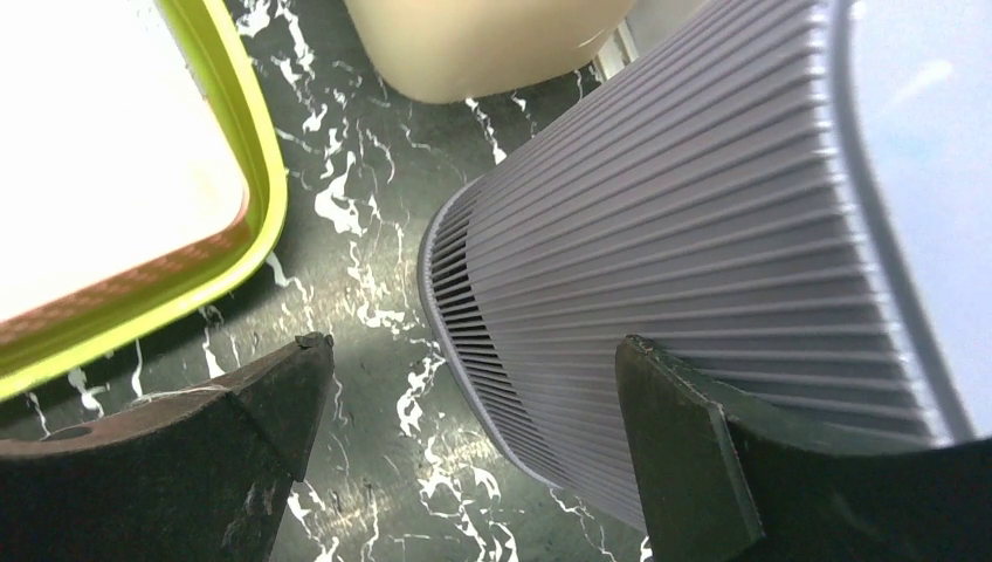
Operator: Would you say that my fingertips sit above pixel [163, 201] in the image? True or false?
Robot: False.
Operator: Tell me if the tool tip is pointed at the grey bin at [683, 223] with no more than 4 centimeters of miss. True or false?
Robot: false
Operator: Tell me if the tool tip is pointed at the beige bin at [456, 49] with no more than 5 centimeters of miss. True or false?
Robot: true
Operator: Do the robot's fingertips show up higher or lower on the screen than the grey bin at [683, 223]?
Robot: The robot's fingertips are lower in the picture.
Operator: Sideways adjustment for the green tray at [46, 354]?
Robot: Something like 20.1 centimeters to the left.
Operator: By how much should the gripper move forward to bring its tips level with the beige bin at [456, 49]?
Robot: Around 23.6 centimeters to go.
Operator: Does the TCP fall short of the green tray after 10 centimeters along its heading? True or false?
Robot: false
